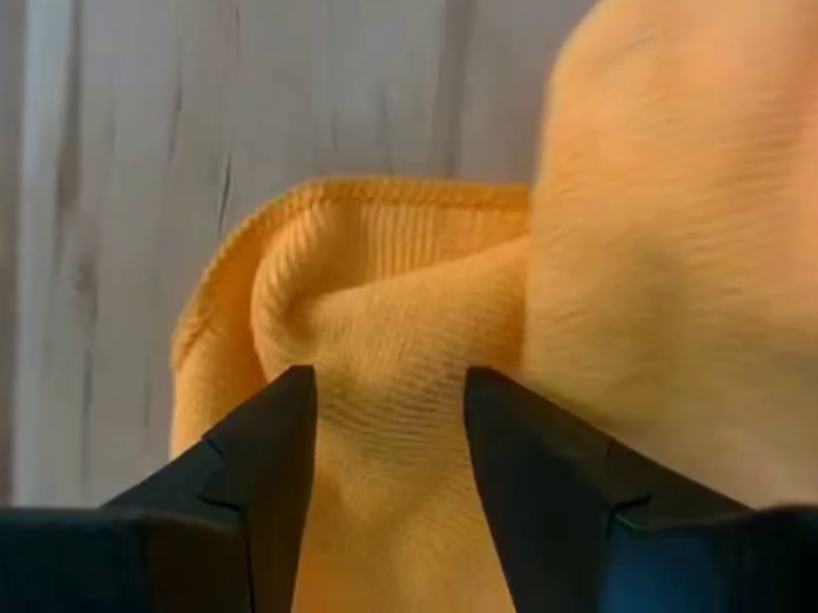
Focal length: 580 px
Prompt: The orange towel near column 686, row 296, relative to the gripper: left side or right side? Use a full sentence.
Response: To line up with the orange towel, the gripper must shift right.

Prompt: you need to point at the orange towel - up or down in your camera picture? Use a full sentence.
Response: To line up on the orange towel, the camera view shows the gripper should go up.

